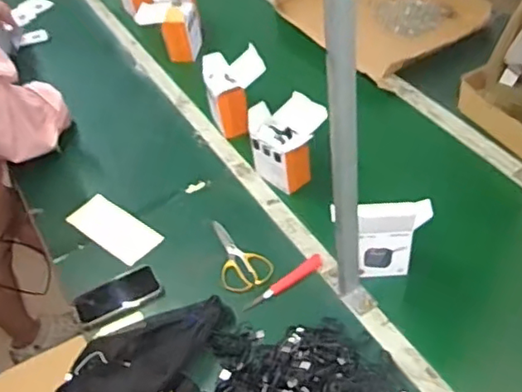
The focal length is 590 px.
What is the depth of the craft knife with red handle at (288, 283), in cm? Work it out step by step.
Edge pixels: (245, 307), (324, 259)
Physical span across the line of sight ≈ 16.1 cm
Span in the image = √((324 − 245)² + (307 − 259)²) = 92 px
Distance = focal length × physical span / span in the image = 590 × 16.1 / 92 = 103.2 cm
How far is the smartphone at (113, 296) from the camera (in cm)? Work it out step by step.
Edge pixels: (78, 317), (156, 278)
Physical span across the line of sight ≈ 15.4 cm
Span in the image = √((156 − 78)² + (317 − 278)²) = 87 px
Distance = focal length × physical span / span in the image = 590 × 15.4 / 87 = 104.4 cm
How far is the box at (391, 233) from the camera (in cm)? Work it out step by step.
Edge pixels: (395, 202), (395, 276)
Physical span across the line of sight ≈ 12.4 cm
Span in the image = 276 − 202 = 74 px
Distance = focal length × physical span / span in the image = 590 × 12.4 / 74 = 98.9 cm
